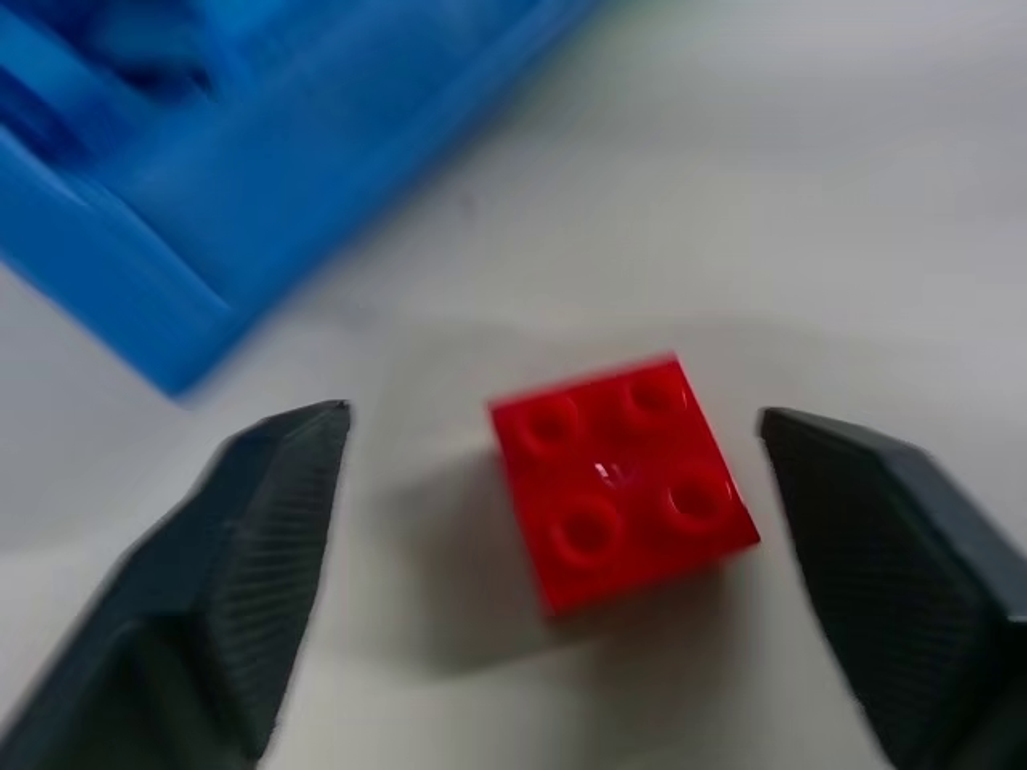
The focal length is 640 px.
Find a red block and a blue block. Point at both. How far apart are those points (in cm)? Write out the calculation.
Red block: pixel (618, 477), depth: about 9.8 cm
Blue block: pixel (169, 236), depth: about 11.2 cm
Offset across the image: about 8.8 cm
Depth offset = 11.2 - 9.8 = 1.4 cm
Distance = sqrt(offset across the image^2 + depth offset^2) = sqrt(8.8^2 + 1.4^2) = 8.9 cm
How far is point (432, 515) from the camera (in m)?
0.115
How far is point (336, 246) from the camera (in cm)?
12.7
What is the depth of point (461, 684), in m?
0.102
